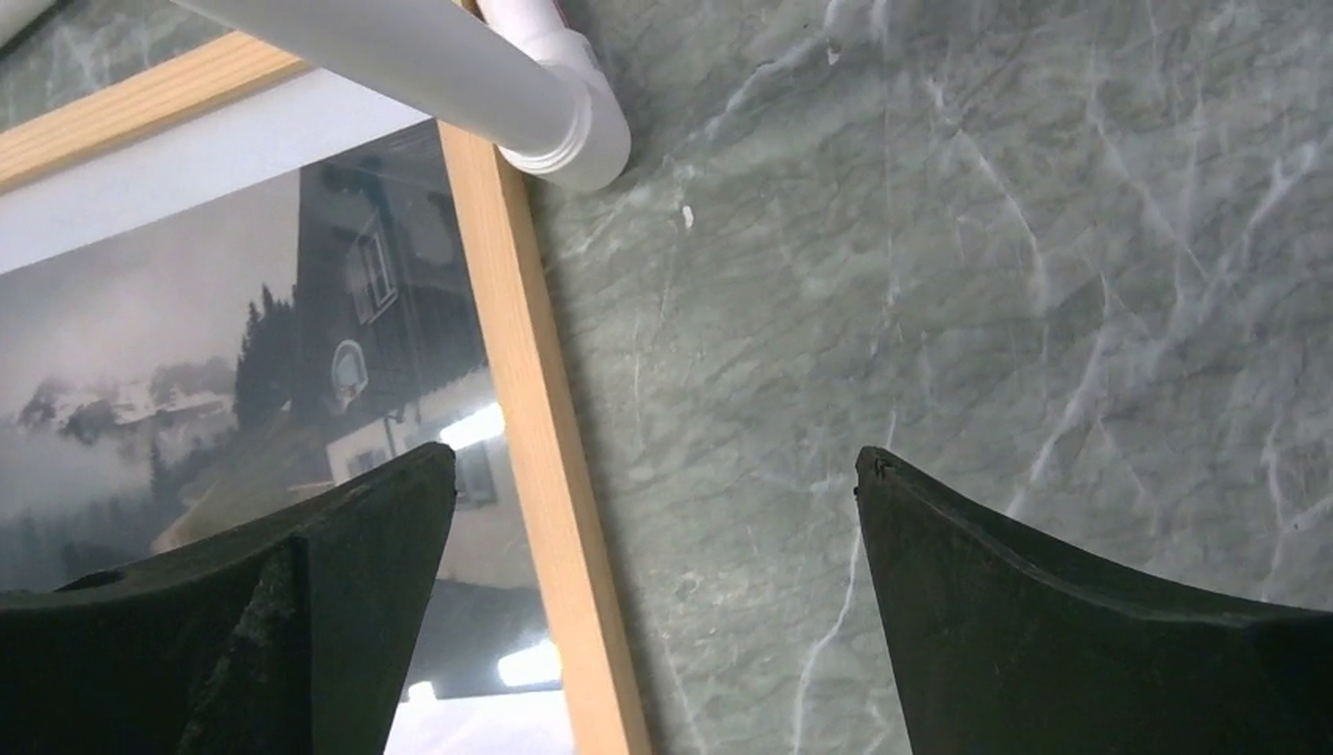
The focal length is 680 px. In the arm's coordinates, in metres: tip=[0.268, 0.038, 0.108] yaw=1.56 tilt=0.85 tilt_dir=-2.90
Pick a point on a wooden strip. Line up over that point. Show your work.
Wooden strip: at (233, 66)
Where the gripper would land: (741, 412)
Gap right in the picture ≈ -0.205 m
Gap up in the picture ≈ 0.138 m
Picture right, in the arm's axes = (cos(yaw), sin(yaw)) = (cos(1.56), sin(1.56)) = (0.011, 1.000)
Picture up, in the arm's axes = (-sin(yaw), cos(yaw)) = (-1.000, 0.011)
Move = gap right × picture right + gap up × picture up = -0.205 × (0.011, 1.000) + 0.138 × (-1.000, 0.011) = (-0.140, -0.203) m
Target = tip + move = (0.268, 0.038) + (-0.140, -0.203) = (0.128, -0.165) m
Length of the move = √((-0.140)² + (-0.203)²) = 0.247 m
Lined up before moving (within 0.02 m)? 0.247 ≥ 0.02, so no
